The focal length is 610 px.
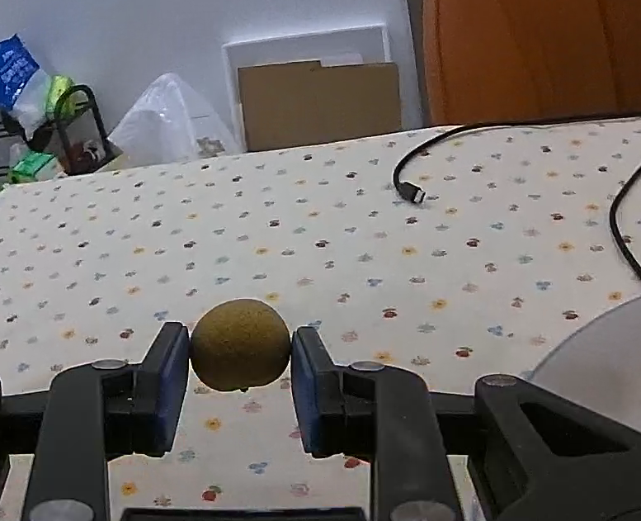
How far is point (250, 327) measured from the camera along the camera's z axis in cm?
13.8

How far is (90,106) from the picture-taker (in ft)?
5.85

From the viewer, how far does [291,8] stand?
1.58 metres

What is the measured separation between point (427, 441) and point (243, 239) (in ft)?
1.05

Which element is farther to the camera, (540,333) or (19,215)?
(19,215)

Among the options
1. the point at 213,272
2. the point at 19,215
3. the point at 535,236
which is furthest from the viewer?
the point at 19,215

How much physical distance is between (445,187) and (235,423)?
8.55 inches

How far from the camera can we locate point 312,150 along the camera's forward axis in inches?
18.83

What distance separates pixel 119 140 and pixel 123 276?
4.487 feet

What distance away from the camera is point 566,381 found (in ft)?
0.67

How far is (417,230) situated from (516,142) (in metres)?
0.13

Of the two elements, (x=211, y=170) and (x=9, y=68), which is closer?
(x=211, y=170)

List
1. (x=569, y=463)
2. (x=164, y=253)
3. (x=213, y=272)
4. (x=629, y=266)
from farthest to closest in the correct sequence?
1. (x=164, y=253)
2. (x=213, y=272)
3. (x=629, y=266)
4. (x=569, y=463)

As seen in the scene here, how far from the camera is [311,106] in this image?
1.65 m

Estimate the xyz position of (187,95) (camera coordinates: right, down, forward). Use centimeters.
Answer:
(-36.1, -45.1, 162.0)

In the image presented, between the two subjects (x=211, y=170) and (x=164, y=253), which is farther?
(x=211, y=170)

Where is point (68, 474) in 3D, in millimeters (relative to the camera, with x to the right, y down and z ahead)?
(-29, 26, 65)

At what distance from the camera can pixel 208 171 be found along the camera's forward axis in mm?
486

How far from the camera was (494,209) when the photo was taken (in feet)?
1.21

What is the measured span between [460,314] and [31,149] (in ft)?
5.81

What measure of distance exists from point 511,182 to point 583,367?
0.671 ft

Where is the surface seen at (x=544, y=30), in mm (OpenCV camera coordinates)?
(220, -211, 533)

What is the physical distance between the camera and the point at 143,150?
161.5cm
